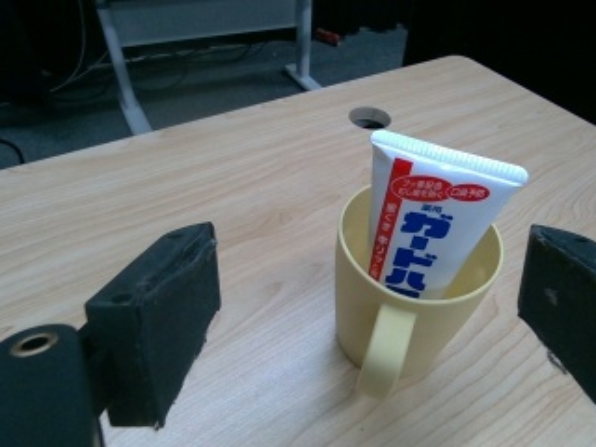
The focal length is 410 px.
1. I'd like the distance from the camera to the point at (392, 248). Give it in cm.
Around 18.8cm
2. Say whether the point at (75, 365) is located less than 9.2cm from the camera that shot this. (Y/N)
Y
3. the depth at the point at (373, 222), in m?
Around 0.187m
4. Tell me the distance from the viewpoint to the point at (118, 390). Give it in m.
Around 0.071m
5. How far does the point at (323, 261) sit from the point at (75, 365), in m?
Around 0.266m
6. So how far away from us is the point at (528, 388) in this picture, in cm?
Around 25.0cm
